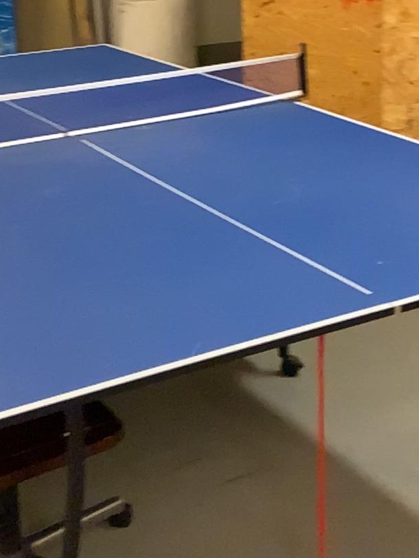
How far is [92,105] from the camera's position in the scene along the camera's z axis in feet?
10.6

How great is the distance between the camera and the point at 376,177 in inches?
105

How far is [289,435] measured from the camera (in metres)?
3.05

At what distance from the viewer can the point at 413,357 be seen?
135 inches

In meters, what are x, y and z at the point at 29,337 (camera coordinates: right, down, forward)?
(-0.30, 0.10, 1.87)

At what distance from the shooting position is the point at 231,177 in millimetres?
2680

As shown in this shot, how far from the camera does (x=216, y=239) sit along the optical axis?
90.2 inches

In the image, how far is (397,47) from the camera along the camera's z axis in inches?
187

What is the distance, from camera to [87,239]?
2.30 m

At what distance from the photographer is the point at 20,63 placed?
3.96 m
